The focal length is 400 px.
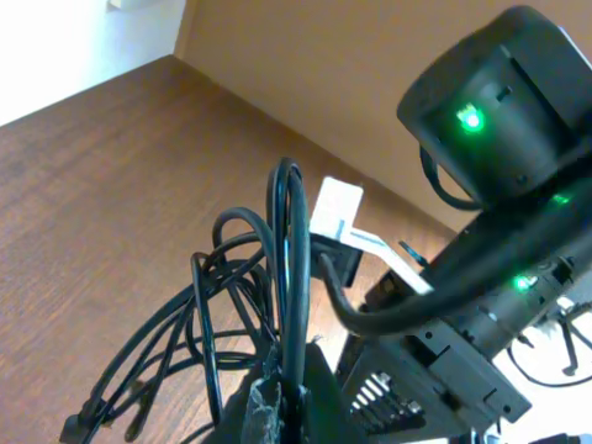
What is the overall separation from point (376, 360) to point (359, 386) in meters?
0.020

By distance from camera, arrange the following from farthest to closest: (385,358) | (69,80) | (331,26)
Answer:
1. (331,26)
2. (69,80)
3. (385,358)

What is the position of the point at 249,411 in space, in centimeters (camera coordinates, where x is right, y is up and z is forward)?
(-0.7, -3.0, 6.3)

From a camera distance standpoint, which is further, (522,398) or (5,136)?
(5,136)

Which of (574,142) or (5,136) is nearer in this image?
(574,142)

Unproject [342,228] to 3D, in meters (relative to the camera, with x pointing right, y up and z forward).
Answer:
(0.023, -0.003, 0.198)

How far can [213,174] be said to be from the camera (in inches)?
26.18

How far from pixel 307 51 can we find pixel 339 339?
553 mm

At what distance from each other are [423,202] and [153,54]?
64.4cm

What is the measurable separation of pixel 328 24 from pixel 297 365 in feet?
2.580

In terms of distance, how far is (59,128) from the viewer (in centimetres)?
58.8

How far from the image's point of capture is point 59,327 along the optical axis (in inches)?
16.08

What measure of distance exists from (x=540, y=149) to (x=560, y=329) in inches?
104.25

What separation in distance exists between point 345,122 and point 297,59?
159mm

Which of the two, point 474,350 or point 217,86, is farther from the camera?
point 217,86

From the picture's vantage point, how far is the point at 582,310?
7.448 ft

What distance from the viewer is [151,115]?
2.294 feet

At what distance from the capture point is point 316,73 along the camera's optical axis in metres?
0.804

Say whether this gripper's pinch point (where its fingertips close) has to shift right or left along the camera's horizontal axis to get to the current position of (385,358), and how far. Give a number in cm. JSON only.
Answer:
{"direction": "right", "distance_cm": 4.2}

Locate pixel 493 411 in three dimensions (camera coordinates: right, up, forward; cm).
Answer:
(8.6, -8.2, 17.1)

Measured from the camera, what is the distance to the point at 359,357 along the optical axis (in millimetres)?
196

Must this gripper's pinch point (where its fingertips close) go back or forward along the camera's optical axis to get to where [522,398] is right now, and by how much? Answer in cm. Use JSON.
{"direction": "forward", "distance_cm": 7.3}

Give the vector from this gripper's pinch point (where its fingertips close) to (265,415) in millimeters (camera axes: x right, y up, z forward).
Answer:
(-5, 4, -33)

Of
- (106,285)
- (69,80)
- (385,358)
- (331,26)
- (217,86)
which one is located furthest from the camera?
(217,86)

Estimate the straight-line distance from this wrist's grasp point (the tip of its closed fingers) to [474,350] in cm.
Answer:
11.3

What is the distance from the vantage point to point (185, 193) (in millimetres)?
609

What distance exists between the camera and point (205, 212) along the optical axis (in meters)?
0.601
